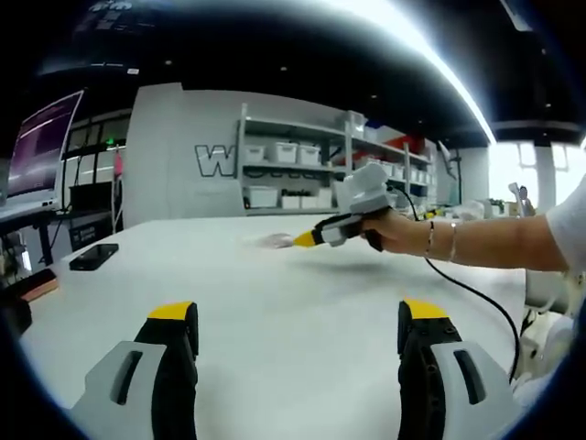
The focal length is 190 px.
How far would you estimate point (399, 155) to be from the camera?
3830 millimetres

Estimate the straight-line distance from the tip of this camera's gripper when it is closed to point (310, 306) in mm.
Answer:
96

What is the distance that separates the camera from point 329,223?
0.338 metres

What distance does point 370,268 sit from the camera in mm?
322

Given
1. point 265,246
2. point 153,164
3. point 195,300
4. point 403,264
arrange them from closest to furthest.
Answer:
point 195,300, point 403,264, point 265,246, point 153,164

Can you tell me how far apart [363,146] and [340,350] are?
4.018 m

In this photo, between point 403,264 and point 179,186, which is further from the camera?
point 179,186

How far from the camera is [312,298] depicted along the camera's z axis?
224mm

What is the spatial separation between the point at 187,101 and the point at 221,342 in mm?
3684

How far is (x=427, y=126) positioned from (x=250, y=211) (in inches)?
198.61

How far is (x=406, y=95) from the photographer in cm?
288.6

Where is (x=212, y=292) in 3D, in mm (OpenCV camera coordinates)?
(-109, 94, 223)

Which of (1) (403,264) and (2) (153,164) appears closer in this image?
(1) (403,264)

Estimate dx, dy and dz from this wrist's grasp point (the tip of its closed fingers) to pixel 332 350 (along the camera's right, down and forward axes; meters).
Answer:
(0.033, 0.057, 0.007)

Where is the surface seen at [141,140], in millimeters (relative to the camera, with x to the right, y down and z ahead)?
(-2480, -1267, 2162)

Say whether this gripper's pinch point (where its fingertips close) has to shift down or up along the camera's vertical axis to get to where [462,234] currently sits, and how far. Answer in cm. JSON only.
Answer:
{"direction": "up", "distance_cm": 3.1}

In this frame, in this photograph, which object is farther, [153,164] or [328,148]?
[328,148]

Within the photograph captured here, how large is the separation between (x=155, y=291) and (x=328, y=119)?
166.58 inches

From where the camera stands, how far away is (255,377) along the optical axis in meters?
0.101

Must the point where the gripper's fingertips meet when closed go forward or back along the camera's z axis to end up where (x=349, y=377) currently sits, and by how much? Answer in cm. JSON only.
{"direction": "back", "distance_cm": 2.4}

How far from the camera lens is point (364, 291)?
9.35 inches

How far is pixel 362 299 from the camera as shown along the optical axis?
216mm

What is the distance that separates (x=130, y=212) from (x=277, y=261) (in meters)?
3.153

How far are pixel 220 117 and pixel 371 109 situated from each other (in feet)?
10.646

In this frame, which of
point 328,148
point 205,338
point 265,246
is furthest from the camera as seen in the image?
point 328,148

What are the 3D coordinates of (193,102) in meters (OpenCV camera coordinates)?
(-1.784, -2.042, 2.559)

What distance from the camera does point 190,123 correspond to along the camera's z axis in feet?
8.568
